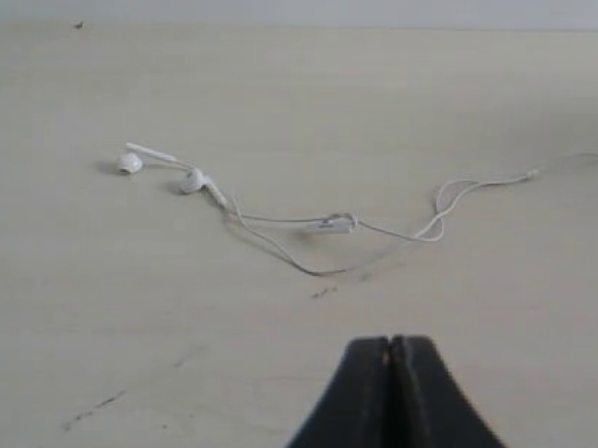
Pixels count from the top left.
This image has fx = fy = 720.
How much reach is still needed along the approach axis to get level with the earbuds near (130,165)? Give it in metres.
Answer: Around 0.341 m
You're trying to reach the earbuds near (130,165). Move left or right?
Answer: Left
